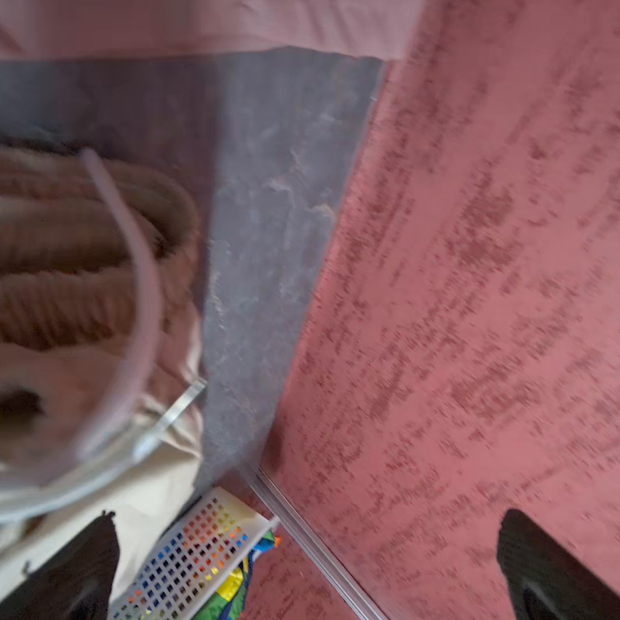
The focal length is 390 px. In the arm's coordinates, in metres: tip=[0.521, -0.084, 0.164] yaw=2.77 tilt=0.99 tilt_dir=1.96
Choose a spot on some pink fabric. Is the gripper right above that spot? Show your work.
Pink fabric: at (121, 9)
Spot straight below the gripper: (30, 225)
Error right in the image ≈ 0.062 m
Error up in the image ≈ 0.037 m
Image right, in the arm's axes = (cos(yaw), sin(yaw)) = (cos(2.77), sin(2.77)) = (-0.932, 0.363)
Image up, in the arm's axes = (-sin(yaw), cos(yaw)) = (-0.363, -0.932)
Move = error right * image right + error up * image up = 0.062 * (-0.932, 0.363) + 0.037 * (-0.363, -0.932) = (-0.071, -0.012) m
New position = tip + move = (0.521, -0.084) + (-0.071, -0.012) = (0.450, -0.096) m
Distance to move = sqrt((-0.071)^2 + (-0.012)^2) = 0.072 m
Lined up (within 0.02 m)? 0.072 >= 0.02, so no
